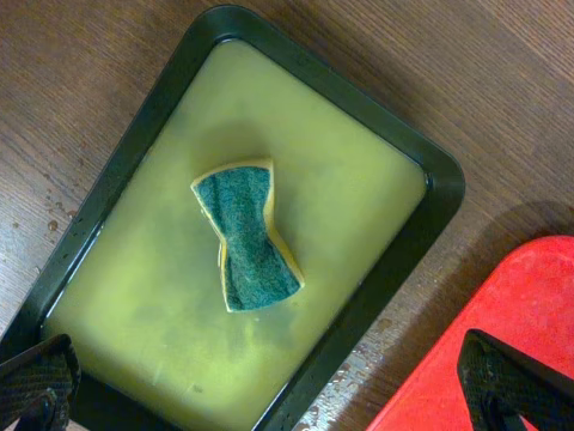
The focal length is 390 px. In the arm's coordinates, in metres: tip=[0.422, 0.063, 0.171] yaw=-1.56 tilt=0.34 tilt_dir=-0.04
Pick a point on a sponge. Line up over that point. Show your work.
Sponge: pixel (261, 275)
Spot straight below the gripper: (266, 241)
Offset right in the picture ≈ -0.003 m
Offset up in the picture ≈ -0.022 m
Picture right, in the arm's axes = (cos(yaw), sin(yaw)) = (cos(-1.56), sin(-1.56)) = (0.011, -1.000)
Picture up, in the arm's axes = (-sin(yaw), cos(yaw)) = (1.000, 0.011)
Move = offset right * picture right + offset up * picture up = -0.003 * (0.011, -1.000) + (-0.022) * (1.000, 0.011) = (-0.022, 0.003) m
Target = tip + move = (0.422, 0.063) + (-0.022, 0.003) = (0.400, 0.066) m
Length of the move = sqrt((-0.022)^2 + 0.003^2) = 0.022 m
Lined up to begin with (within 0.02 m)? 0.022 >= 0.02, so no
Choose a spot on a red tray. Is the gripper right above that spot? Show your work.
Red tray: pixel (561, 303)
Spot straight below the gripper: (266, 241)
Offset right in the picture ≈ 0.216 m
Offset up in the picture ≈ -0.051 m
Picture right, in the arm's axes = (cos(yaw), sin(yaw)) = (cos(-1.56), sin(-1.56)) = (0.011, -1.000)
Picture up, in the arm's axes = (-sin(yaw), cos(yaw)) = (1.000, 0.011)
Move = offset right * picture right + offset up * picture up = 0.216 * (0.011, -1.000) + (-0.051) * (1.000, 0.011) = (-0.049, -0.217) m
Target = tip + move = (0.422, 0.063) + (-0.049, -0.217) = (0.373, -0.154) m
Length of the move = sqrt((-0.049)^2 + (-0.217)^2) = 0.222 m
Lined up (within 0.02 m)? 0.222 >= 0.02, so no
